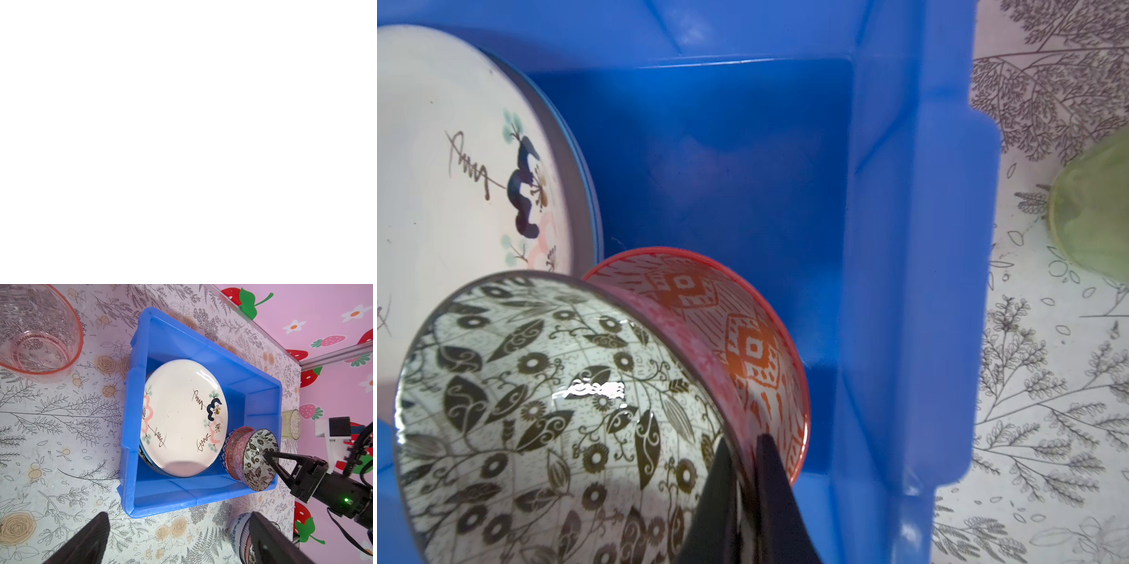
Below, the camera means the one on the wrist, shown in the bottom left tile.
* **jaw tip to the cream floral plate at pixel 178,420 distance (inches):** 8.4
